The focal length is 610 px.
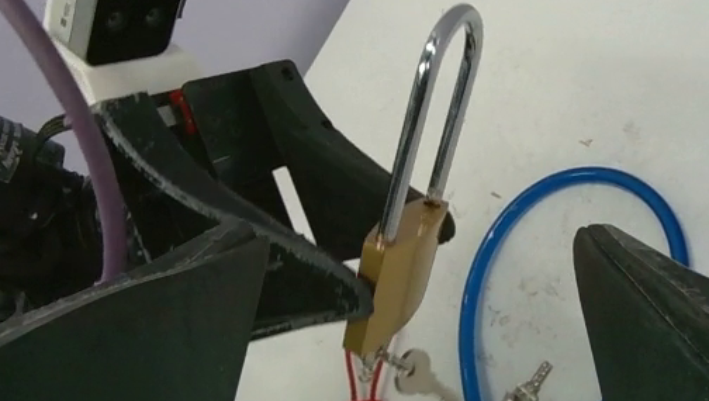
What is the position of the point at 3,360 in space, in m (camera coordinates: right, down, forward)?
(-0.037, 0.017, 0.072)

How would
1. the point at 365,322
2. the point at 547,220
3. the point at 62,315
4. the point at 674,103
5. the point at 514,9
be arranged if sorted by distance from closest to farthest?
1. the point at 62,315
2. the point at 365,322
3. the point at 674,103
4. the point at 547,220
5. the point at 514,9

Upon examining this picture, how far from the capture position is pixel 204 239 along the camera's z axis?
5.21 inches

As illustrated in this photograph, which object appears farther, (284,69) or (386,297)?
(284,69)

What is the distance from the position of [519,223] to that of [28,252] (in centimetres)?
35.5

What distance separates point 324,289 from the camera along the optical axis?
8.65 inches

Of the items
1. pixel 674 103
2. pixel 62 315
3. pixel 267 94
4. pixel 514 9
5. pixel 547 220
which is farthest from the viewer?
pixel 514 9

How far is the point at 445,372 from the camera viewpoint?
1.661 ft

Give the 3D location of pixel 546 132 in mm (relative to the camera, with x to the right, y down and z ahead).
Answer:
(170, -59, 520)

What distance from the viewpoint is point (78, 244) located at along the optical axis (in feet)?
0.986

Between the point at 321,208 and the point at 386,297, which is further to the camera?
the point at 321,208

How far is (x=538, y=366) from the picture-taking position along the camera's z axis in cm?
45.0

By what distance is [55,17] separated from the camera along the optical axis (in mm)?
248

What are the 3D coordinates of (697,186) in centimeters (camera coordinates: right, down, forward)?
(24.5, -0.9, 41.0)

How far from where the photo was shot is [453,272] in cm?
53.8

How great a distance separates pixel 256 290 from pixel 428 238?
95 mm

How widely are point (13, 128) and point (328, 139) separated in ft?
0.458

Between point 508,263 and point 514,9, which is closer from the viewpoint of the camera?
point 508,263

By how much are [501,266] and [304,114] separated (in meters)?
0.278

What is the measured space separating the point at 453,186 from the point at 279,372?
0.264 metres

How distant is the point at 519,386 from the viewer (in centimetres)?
45.4

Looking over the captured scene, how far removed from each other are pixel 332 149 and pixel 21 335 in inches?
8.06

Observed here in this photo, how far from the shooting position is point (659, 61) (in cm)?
46.5
